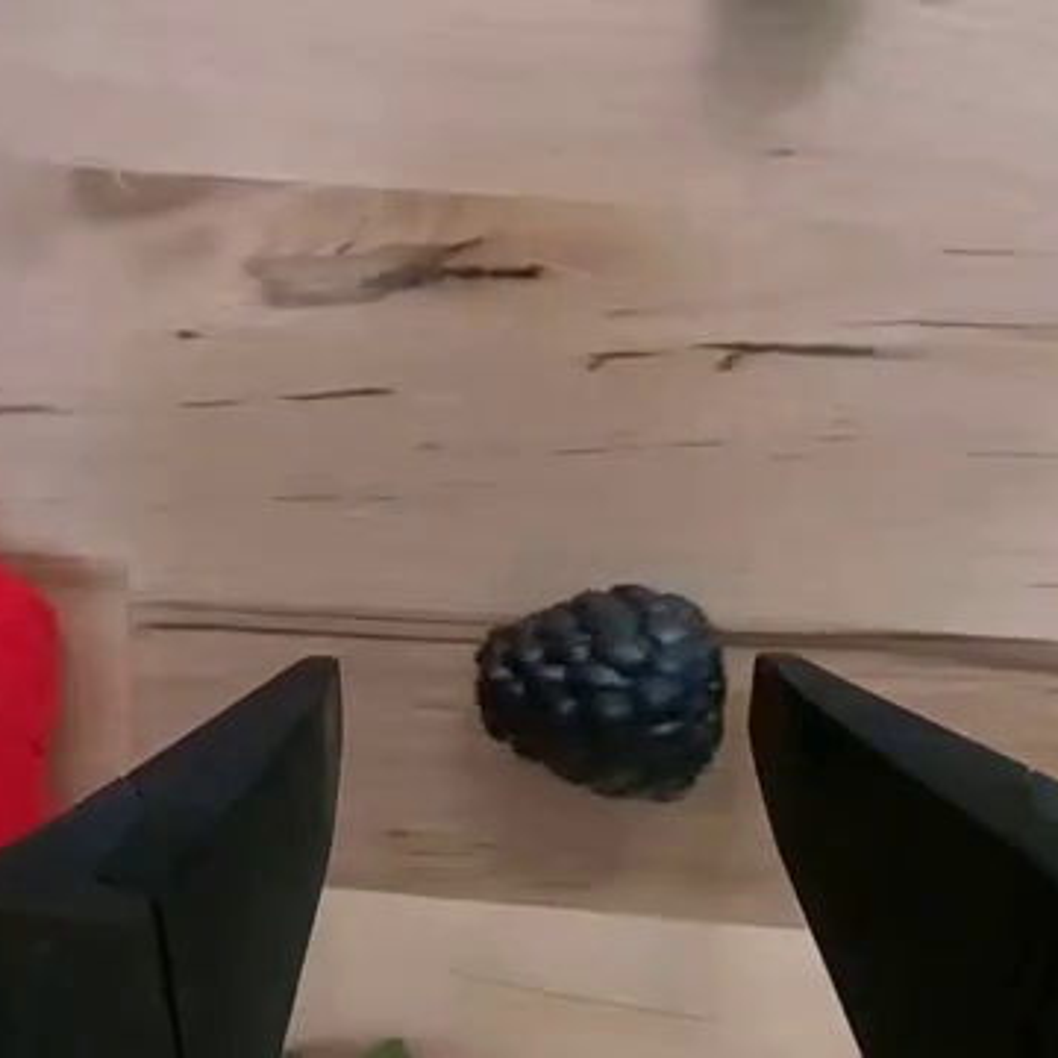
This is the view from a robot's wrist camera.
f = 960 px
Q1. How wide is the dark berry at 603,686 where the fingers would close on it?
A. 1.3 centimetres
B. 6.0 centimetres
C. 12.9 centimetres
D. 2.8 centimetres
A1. D

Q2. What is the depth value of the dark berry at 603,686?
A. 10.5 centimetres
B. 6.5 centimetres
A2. A

